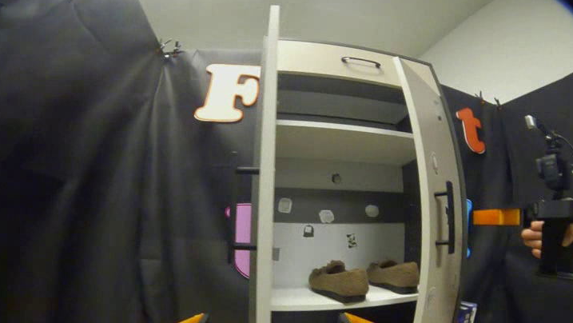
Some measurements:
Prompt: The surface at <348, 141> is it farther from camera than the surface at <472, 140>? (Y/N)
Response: N

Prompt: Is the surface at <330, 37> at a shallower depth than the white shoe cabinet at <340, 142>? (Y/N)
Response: N

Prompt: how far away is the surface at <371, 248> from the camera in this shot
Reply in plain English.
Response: About 738 millimeters.

